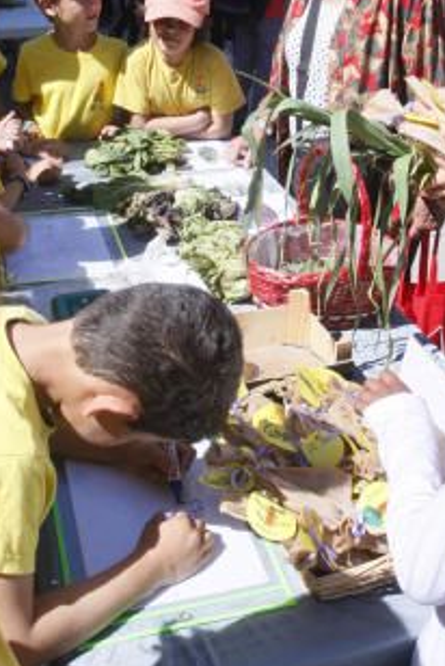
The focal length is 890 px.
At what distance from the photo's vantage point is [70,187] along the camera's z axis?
10.8 ft

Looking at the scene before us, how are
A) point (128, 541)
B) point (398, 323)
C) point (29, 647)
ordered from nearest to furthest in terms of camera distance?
point (29, 647) → point (128, 541) → point (398, 323)

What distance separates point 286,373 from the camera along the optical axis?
2.20 m

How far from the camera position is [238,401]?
2053 millimetres

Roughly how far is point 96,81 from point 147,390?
2455mm

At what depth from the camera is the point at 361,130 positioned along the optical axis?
78.4 inches

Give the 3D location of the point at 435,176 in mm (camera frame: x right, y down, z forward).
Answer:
(492, -363, 2017)

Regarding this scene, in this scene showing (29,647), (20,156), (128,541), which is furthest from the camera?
(20,156)

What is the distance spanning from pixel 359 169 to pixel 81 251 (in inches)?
44.2

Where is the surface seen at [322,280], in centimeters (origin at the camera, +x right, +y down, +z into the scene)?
(26, -14, 232)

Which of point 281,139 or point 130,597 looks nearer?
point 130,597

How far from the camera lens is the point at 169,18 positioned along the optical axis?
11.5 ft

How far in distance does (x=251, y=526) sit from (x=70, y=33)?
260 cm

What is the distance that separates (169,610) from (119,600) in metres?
0.09

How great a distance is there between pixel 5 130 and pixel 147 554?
220 cm

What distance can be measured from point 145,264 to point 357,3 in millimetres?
1131

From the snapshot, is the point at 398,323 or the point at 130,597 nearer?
the point at 130,597

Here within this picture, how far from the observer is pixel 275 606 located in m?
1.61

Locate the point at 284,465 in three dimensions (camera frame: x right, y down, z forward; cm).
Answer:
(13, 27, 189)

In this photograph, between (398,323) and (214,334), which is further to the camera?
(398,323)

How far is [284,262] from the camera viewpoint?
249 cm

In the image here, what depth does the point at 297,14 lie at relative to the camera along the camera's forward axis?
3119 millimetres

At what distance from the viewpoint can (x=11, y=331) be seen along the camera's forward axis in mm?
1802
